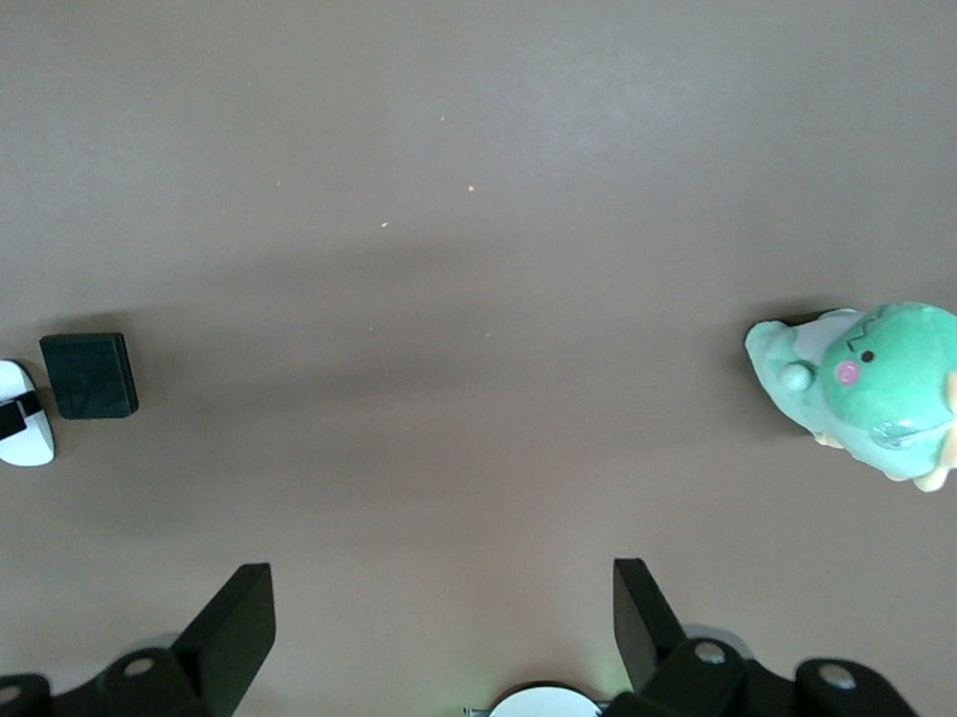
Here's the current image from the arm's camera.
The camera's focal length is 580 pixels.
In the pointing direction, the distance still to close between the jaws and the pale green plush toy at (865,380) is 22.8 centimeters.
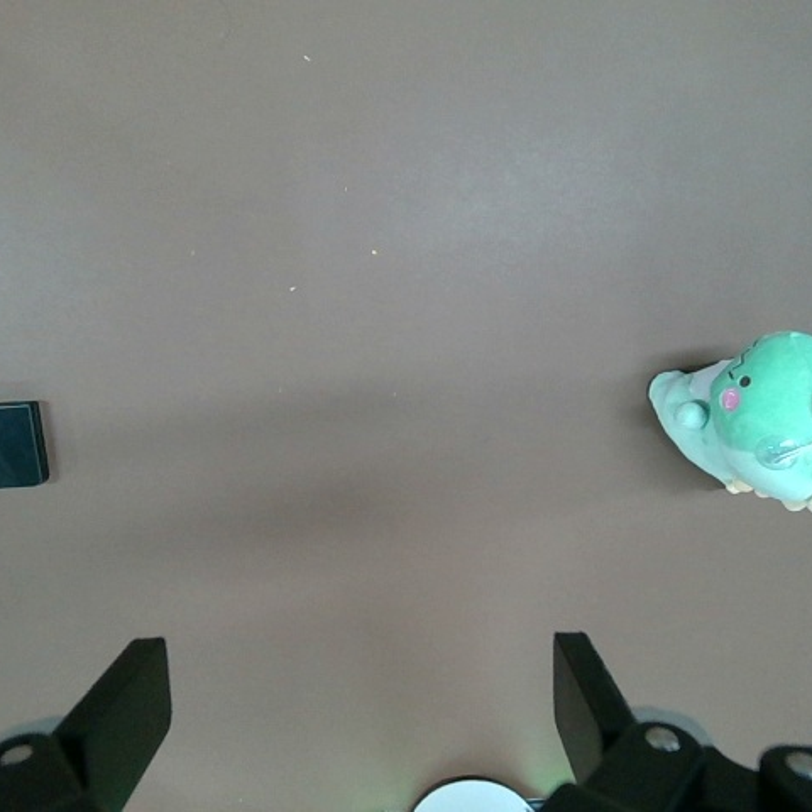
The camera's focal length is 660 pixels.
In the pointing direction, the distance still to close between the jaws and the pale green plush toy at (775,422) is 29.0 centimeters.
